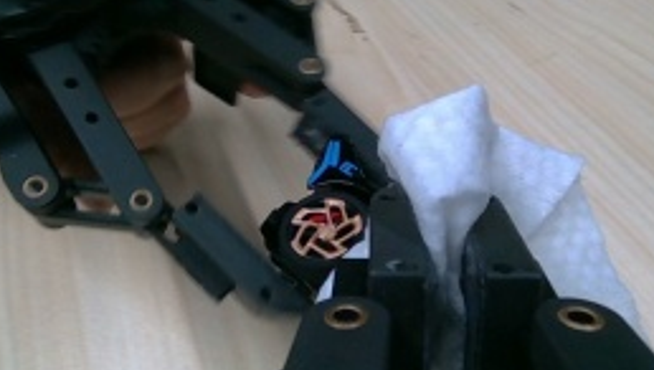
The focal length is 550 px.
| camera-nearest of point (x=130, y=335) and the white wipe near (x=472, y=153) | the white wipe near (x=472, y=153) |
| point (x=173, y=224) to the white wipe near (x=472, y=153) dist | 78 mm |
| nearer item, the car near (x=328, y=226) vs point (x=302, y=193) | the car near (x=328, y=226) |
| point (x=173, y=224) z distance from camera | 135 mm |
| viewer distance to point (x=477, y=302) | 72 mm |
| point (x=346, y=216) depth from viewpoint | 136 mm |
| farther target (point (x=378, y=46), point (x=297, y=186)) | point (x=378, y=46) |
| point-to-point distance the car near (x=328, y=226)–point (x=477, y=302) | 67 mm |
